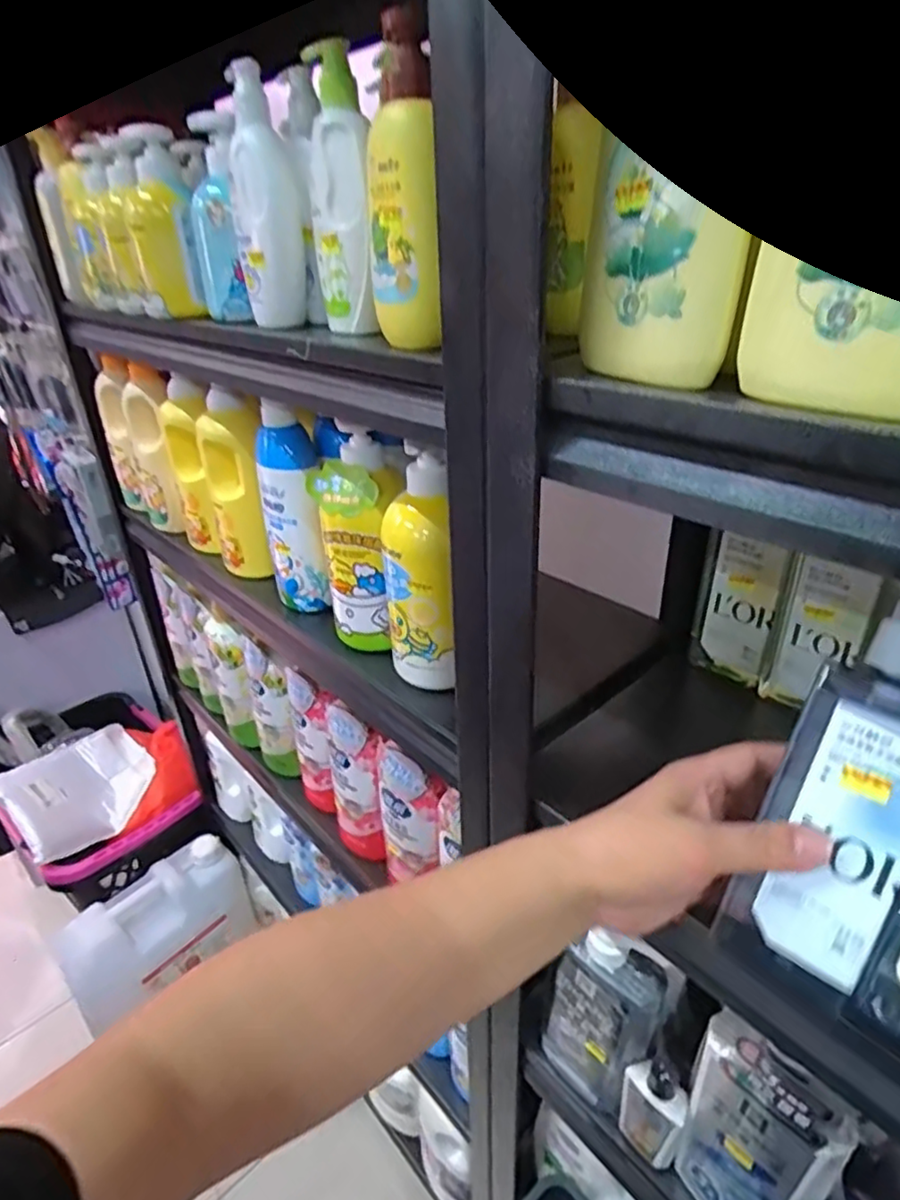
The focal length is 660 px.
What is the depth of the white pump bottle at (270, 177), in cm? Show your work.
Edges: (249, 56), (280, 330)
Actual size ≈ 22.7 cm
Size in the image = √((280 - 249)² + (330 - 56)²) = 276 px
Depth = focal length × actual size / size in the image = 660 × 22.7 / 276 = 54.3 cm
